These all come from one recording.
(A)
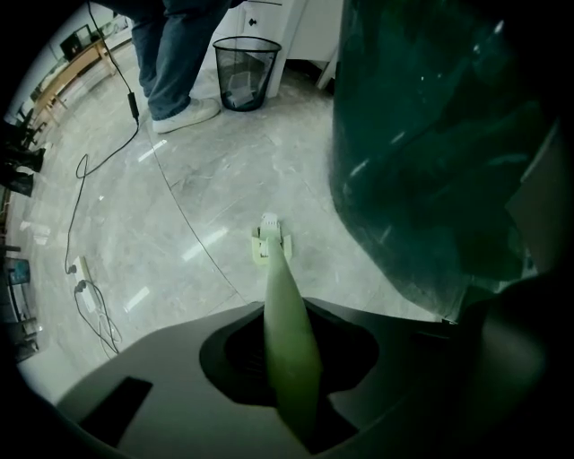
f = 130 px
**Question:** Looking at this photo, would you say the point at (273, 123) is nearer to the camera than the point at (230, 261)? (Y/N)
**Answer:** N

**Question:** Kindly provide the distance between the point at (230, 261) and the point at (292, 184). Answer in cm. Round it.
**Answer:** 33 centimeters

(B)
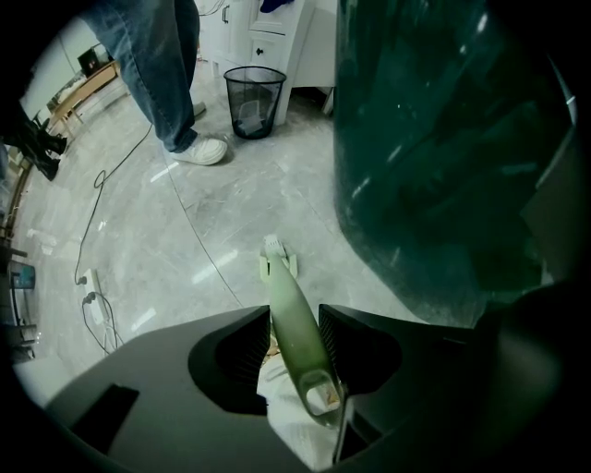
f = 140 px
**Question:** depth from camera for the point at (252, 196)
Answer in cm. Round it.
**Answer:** 49 centimeters

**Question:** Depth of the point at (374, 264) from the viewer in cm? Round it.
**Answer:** 47 centimeters

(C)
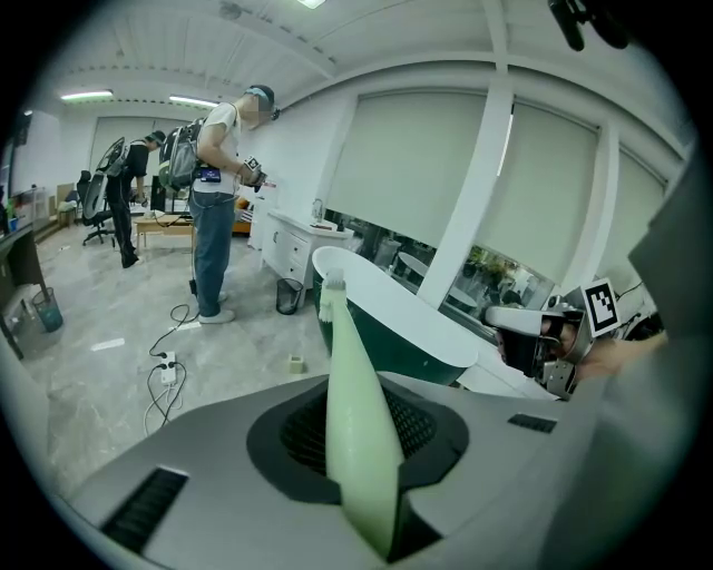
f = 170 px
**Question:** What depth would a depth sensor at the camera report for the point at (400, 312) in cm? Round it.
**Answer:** 138 centimeters

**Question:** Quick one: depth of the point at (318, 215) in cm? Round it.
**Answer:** 181 centimeters

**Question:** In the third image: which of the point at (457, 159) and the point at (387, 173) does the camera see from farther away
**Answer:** the point at (387, 173)

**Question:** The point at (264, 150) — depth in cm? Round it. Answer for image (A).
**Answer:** 46 centimeters

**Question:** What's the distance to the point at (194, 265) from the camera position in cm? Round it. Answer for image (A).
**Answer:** 36 centimeters

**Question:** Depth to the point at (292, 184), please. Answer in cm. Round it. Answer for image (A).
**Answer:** 47 centimeters

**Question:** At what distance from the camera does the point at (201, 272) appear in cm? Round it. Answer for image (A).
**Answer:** 36 centimeters

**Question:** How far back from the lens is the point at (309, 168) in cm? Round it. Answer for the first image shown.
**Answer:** 49 centimeters

